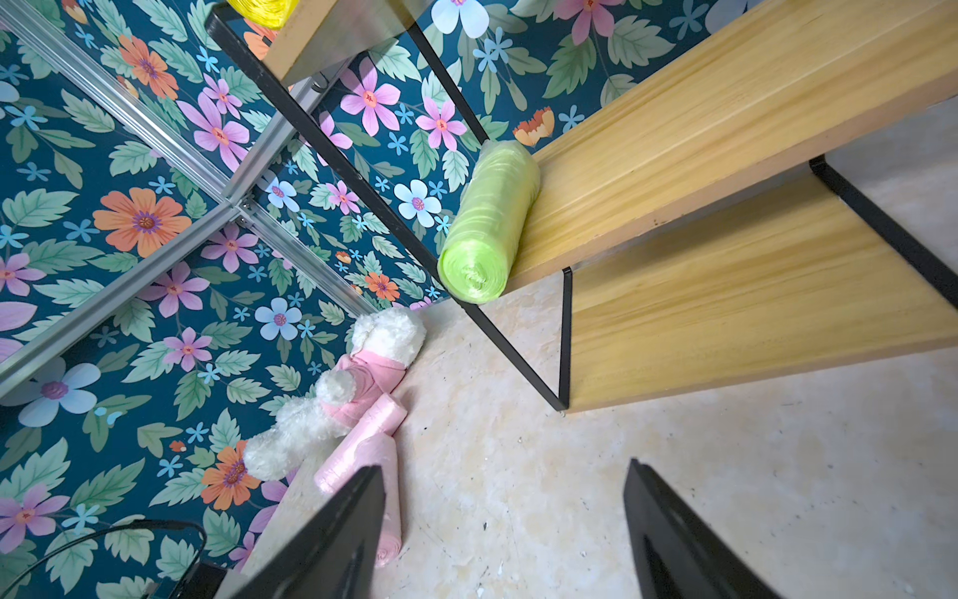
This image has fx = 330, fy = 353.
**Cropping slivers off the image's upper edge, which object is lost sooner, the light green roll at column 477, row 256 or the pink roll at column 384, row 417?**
The light green roll

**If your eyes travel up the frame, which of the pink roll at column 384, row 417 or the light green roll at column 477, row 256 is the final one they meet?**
The light green roll

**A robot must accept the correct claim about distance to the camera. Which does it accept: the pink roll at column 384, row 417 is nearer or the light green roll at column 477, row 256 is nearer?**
The light green roll is nearer

